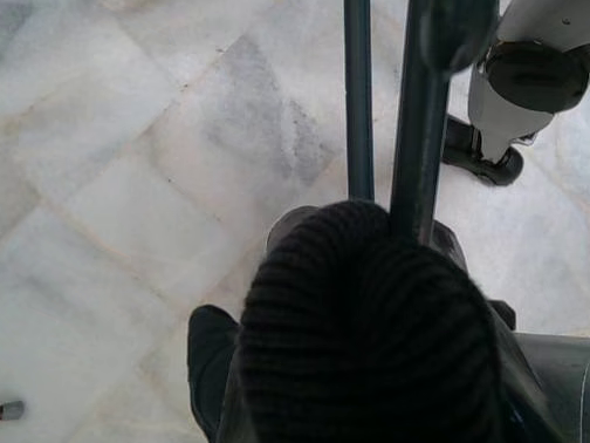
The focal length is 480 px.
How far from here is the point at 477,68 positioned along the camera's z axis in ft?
1.331

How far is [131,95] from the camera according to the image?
74.1cm

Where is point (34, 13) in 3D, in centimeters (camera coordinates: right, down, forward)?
(-40.9, -32.7, 75.7)

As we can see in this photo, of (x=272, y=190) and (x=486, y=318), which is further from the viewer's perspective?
(x=272, y=190)

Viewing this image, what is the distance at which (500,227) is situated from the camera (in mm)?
690

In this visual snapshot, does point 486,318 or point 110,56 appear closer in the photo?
point 486,318

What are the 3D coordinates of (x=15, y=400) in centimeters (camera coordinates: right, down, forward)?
(-41.3, 26.5, 72.6)

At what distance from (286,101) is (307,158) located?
0.097m

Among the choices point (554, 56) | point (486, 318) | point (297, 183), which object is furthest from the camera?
point (297, 183)

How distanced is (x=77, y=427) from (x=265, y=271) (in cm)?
77.9

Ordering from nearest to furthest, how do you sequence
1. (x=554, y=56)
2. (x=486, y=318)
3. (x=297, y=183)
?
(x=486, y=318)
(x=554, y=56)
(x=297, y=183)

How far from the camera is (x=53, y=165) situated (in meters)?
0.742

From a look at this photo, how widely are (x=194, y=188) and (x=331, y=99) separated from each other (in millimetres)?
249

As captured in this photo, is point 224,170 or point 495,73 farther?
point 224,170

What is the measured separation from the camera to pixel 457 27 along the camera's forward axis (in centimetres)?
7.7

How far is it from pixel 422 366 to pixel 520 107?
1.248 feet

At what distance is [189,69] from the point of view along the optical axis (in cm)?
73.8

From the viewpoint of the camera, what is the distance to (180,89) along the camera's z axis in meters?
0.737

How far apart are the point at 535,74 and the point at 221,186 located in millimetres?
489

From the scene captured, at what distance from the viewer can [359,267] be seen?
70mm

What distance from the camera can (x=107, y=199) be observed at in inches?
28.90

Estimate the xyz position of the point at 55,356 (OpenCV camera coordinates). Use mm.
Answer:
(-356, 201, 725)

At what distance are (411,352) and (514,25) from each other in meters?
0.344
